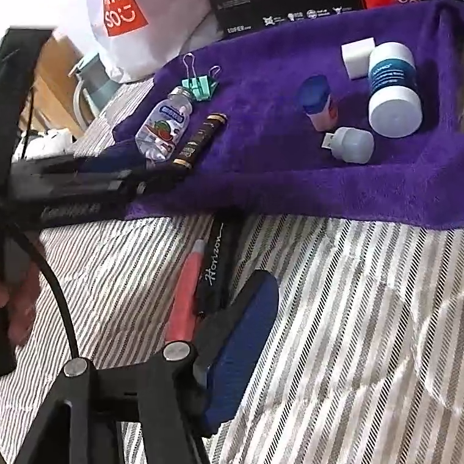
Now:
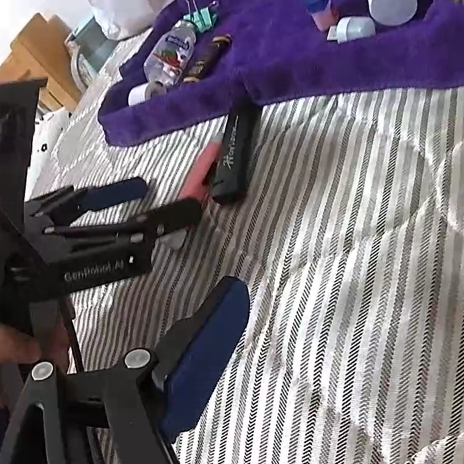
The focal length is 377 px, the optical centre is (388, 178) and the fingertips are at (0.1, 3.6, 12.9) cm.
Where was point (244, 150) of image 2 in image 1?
[227, 263]
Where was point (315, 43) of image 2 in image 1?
[309, 154]
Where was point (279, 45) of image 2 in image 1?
[274, 139]
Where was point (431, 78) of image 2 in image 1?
[427, 219]
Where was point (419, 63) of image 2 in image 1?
[415, 204]
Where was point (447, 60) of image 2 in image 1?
[445, 203]
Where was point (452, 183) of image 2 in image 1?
[434, 345]
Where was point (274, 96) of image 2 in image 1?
[262, 209]
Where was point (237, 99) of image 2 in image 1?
[224, 206]
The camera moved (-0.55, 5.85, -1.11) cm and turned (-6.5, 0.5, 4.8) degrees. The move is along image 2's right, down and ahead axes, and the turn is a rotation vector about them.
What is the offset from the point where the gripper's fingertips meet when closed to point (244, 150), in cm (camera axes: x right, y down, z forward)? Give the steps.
In image 1: (227, 263)
Lens distortion: too large to triangulate
Estimated depth ≈ 23.9 cm
Right of the camera ≈ -9.7 cm
Down from the camera ≈ -1.9 cm
Offset = (right, down, depth) - fingertips = (-9.7, -1.9, 23.9) - (0.1, 3.6, 12.9) = (-9.8, -5.5, 11.0) cm
Is that point where the fingertips would close? no
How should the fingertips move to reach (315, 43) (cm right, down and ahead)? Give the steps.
In image 1: (309, 154)
Lens distortion: too large to triangulate
Estimated depth ≈ 28.6 cm
Right of the camera ≈ -5.9 cm
Down from the camera ≈ -10.9 cm
Offset = (right, down, depth) - fingertips = (-5.9, -10.9, 28.6) - (0.1, 3.6, 12.9) = (-6.0, -14.5, 15.7) cm
Is that point where the fingertips would close? no
